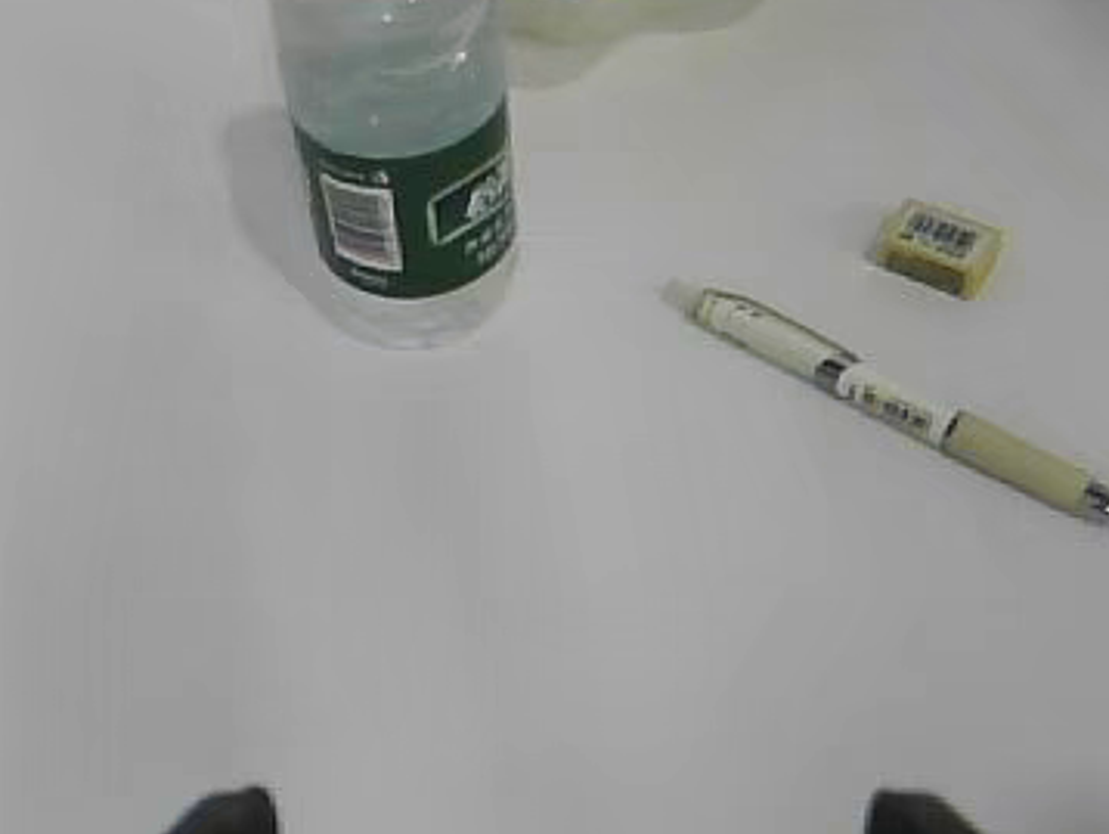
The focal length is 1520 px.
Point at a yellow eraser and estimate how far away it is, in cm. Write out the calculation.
Pixel: (933, 246)
Edge pixels: (884, 223), (992, 269)
Span in the image = √((992 − 884)² + (269 − 223)²) = 117 px
Actual span ≈ 3.5 cm
Depth = focal length × actual span / span in the image = 1520 × 3.5 / 117 = 45.5 cm
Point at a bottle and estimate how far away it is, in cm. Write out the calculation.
Pixel: (388, 20)
Edge pixels: (286, 84), (502, 60)
Span in the image = √((502 − 286)² + (84 − 60)²) = 217 px
Actual span ≈ 5.5 cm
Depth = focal length × actual span / span in the image = 1520 × 5.5 / 217 = 38.5 cm
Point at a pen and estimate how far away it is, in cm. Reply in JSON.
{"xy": [738, 317], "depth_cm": 45.0}
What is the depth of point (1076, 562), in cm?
40.2
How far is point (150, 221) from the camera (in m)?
0.49
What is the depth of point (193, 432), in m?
0.44
